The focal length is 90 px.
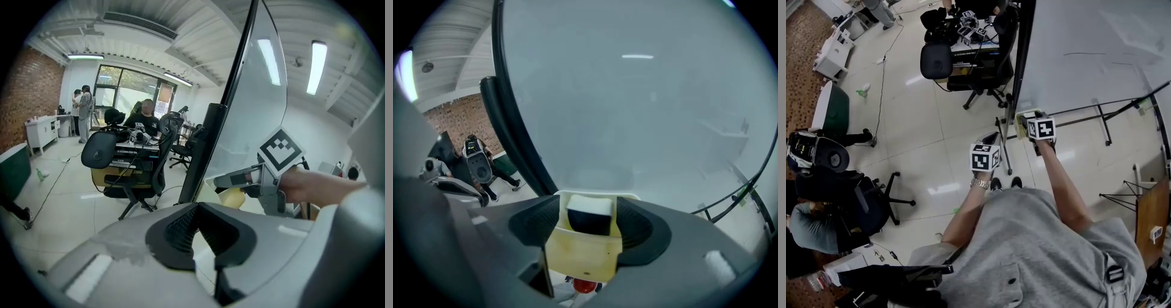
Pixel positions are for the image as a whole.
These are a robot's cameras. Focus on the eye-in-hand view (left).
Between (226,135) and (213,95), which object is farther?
(213,95)

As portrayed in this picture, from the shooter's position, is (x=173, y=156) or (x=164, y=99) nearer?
(x=173, y=156)

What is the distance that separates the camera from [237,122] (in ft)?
0.68

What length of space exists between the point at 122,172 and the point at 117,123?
1.474ft

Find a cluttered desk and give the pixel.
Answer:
(129, 154)

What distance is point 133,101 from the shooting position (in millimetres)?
2941

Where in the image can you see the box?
(231, 196)

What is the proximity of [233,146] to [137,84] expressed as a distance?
4.44 m

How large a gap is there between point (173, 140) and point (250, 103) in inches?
22.57

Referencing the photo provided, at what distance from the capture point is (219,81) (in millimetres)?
3105

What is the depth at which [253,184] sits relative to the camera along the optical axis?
0.15 meters

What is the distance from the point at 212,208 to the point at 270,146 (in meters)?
0.14

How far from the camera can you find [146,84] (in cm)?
293.7

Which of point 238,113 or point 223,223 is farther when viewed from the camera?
point 238,113

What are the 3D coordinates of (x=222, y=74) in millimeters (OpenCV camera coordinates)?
(1066, -2993, 2649)

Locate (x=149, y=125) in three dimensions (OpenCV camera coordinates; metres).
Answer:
(-0.711, -0.469, 1.342)

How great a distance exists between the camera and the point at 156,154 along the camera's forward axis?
663 mm

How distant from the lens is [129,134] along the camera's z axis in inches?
23.78

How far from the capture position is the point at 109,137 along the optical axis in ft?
1.62
